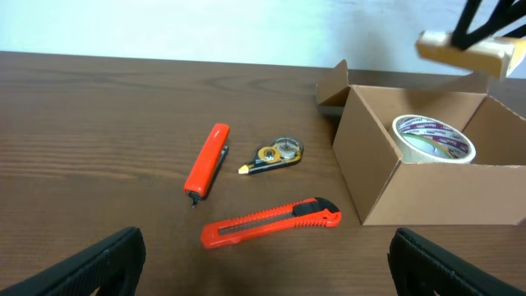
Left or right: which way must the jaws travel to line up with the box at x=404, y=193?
Right.
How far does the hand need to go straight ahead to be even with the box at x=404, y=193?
13.7 cm.
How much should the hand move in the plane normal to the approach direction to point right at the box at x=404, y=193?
13.3 cm to the right / 7.7 cm down.
